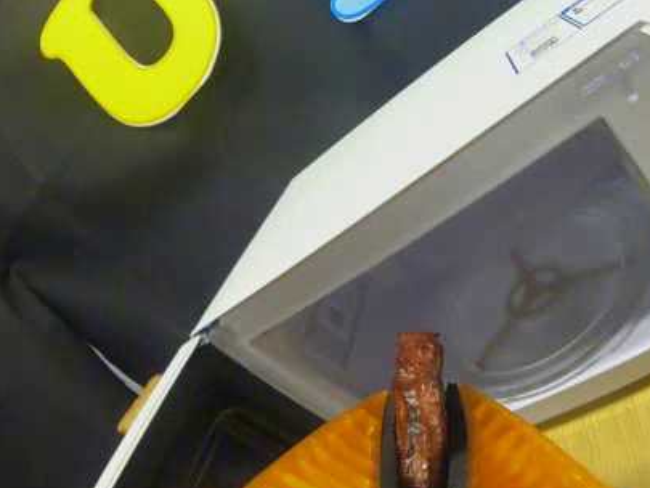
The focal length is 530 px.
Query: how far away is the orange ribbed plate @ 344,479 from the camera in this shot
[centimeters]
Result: 9.7 centimeters
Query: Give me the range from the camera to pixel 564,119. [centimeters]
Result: 18.4 centimeters
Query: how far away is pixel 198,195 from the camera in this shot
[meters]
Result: 0.755 meters
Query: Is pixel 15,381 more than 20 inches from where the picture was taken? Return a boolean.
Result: true
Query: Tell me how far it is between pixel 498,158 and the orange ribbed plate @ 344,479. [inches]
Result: 6.2 inches
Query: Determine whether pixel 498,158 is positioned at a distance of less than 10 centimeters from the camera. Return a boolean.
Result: false
